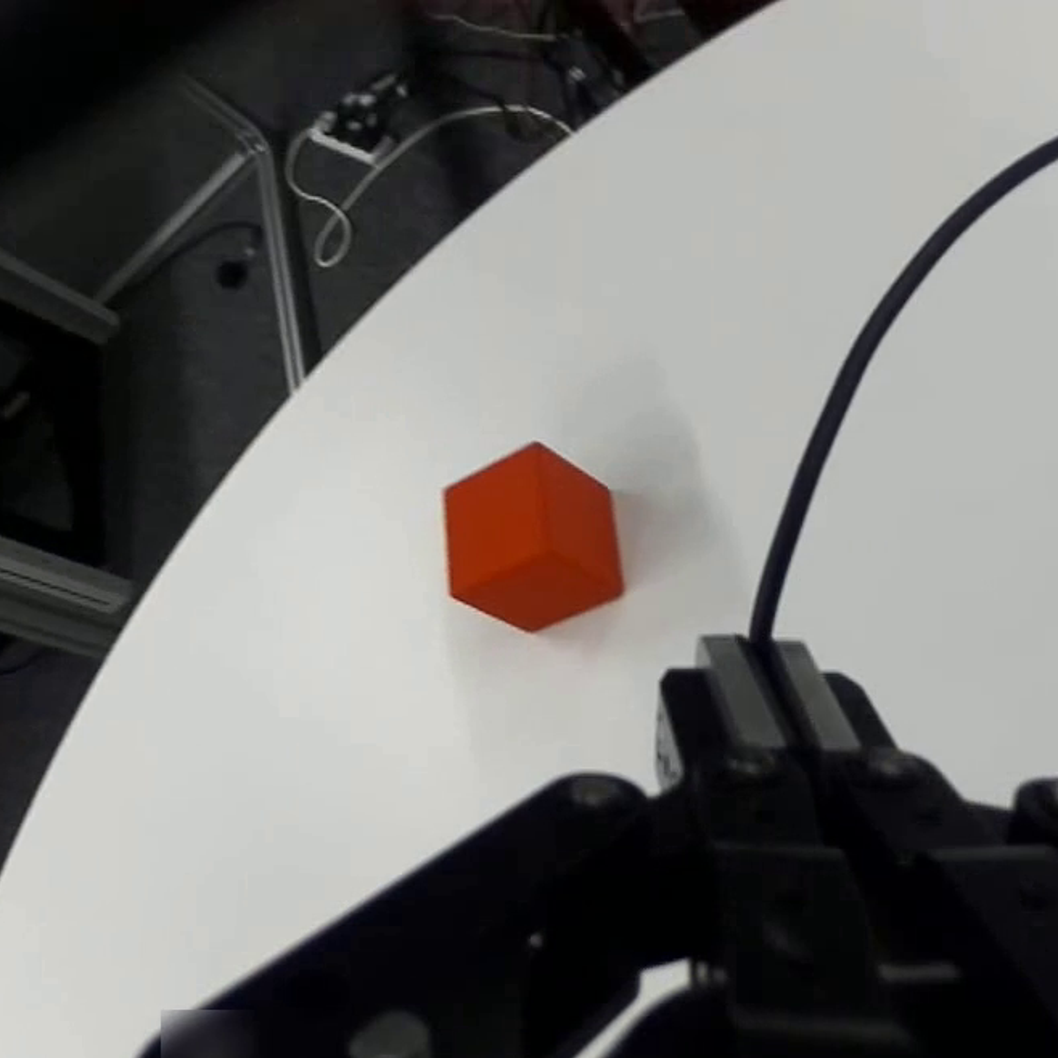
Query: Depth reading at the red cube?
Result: 0.446 m
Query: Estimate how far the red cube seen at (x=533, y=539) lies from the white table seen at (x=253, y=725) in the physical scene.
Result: 0.249 m
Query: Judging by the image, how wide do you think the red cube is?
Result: 0.069 m
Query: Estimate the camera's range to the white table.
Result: 0.620 m
